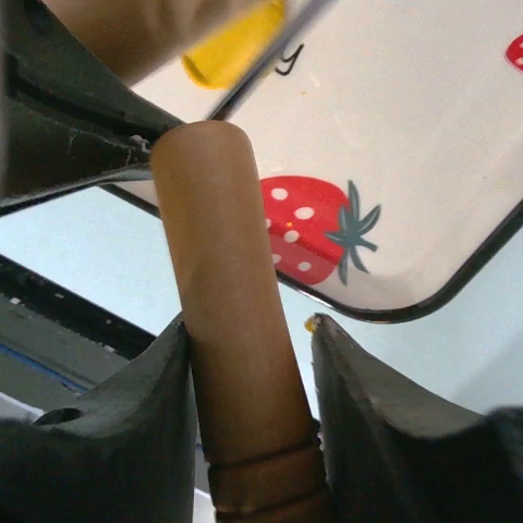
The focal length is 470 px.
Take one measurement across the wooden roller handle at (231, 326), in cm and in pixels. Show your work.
Physical size ≈ 2.3 cm
Edge pixels: (190, 334), (283, 317)
Size in pixels = √((283 - 190)² + (334 - 317)²) = 95 px
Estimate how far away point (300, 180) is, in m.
0.238
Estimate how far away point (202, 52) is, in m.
0.209
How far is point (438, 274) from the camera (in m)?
0.243
